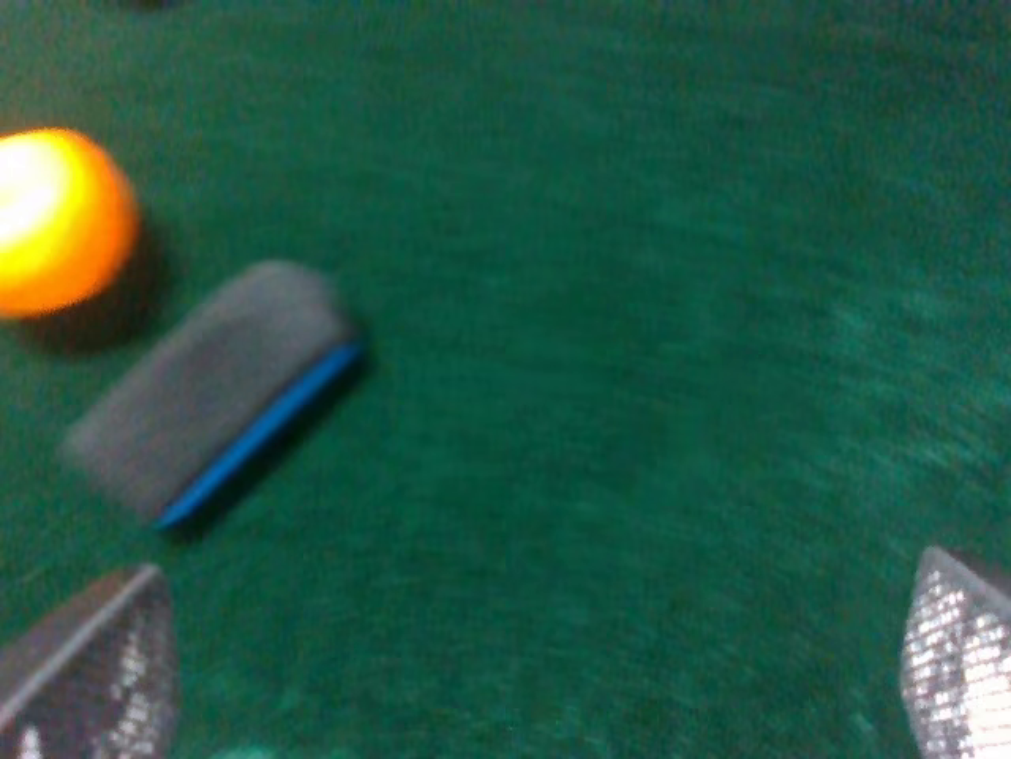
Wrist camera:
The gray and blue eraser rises 0.027 m from the table.
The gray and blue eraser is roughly 0.060 m across.
